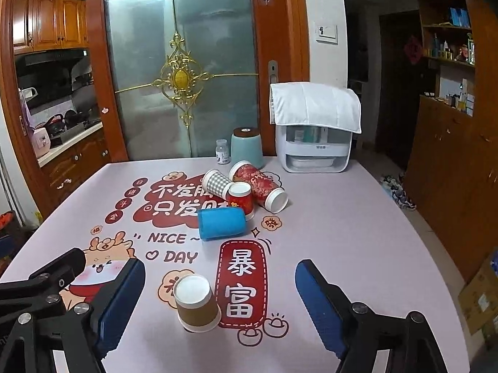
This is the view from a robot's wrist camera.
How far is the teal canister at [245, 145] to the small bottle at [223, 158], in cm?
My estimate is 13.4cm.
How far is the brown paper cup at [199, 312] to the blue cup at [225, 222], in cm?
My estimate is 22.4cm.
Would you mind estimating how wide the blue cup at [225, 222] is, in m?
I'd put it at 0.066m.
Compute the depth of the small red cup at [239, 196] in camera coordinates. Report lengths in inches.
Estimated at 20.6in.
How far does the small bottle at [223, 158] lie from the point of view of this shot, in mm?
829mm, roughly.
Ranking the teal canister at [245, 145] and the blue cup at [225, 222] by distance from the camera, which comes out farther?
Looks like the teal canister.
